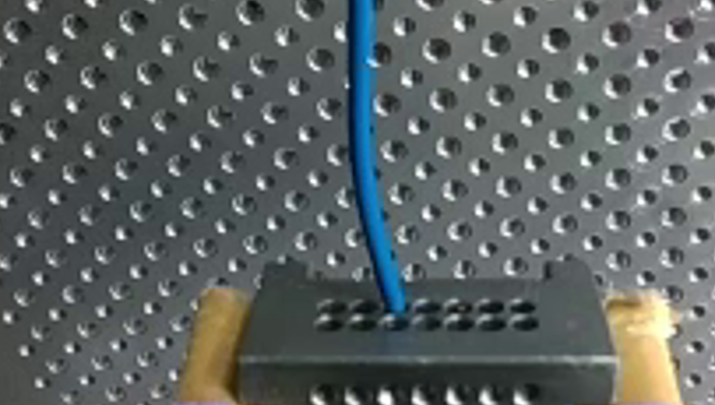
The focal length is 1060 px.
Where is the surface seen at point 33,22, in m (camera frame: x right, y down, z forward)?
(-0.108, -0.060, 0.361)

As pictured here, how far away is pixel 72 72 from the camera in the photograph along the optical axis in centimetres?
37.2

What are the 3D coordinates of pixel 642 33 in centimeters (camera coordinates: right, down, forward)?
(9.4, -5.6, 34.3)

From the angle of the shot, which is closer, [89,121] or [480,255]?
[89,121]

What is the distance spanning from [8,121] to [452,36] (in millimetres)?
163

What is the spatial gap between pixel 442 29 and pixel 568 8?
42 millimetres

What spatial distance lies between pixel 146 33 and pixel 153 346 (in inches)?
6.00

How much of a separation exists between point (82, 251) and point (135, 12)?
0.11m

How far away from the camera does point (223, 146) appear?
1.268ft

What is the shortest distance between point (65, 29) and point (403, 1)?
115 millimetres

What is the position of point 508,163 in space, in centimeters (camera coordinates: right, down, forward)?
(5.5, -1.4, 38.0)

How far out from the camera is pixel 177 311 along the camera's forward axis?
0.44 meters

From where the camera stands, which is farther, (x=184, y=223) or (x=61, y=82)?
(x=184, y=223)

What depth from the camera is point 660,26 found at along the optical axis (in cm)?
34.1

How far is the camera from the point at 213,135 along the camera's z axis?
0.38 metres

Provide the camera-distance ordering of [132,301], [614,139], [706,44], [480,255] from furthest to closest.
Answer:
[132,301] > [480,255] > [614,139] > [706,44]

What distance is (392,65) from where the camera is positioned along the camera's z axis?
359 millimetres

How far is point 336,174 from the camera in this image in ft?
1.28

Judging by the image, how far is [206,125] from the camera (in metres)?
0.38

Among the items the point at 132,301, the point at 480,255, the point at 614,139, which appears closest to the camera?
the point at 614,139

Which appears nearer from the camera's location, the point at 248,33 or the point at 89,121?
the point at 248,33

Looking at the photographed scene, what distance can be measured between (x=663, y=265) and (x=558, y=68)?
100mm

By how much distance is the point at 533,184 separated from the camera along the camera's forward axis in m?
0.39
